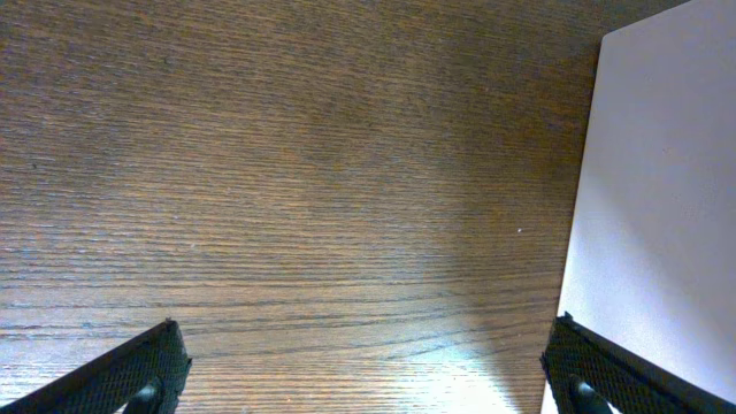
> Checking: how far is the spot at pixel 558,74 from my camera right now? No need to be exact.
about 16 centimeters
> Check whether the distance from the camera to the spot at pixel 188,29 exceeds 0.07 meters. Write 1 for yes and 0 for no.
1
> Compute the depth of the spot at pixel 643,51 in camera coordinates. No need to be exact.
about 14 centimeters
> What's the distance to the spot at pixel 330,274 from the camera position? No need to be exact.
about 15 centimeters
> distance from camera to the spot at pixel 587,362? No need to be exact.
about 8 centimeters
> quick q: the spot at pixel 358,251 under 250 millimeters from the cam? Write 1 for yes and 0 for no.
1
